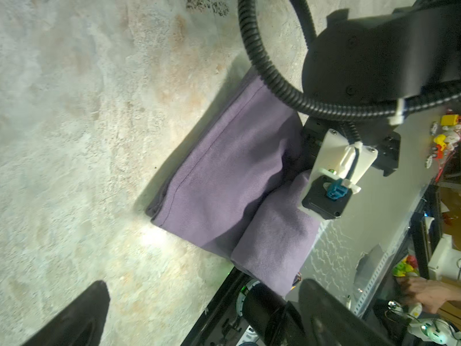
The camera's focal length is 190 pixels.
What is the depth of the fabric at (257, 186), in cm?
24.4
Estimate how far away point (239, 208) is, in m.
0.279
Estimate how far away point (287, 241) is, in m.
0.255
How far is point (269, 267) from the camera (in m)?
0.253
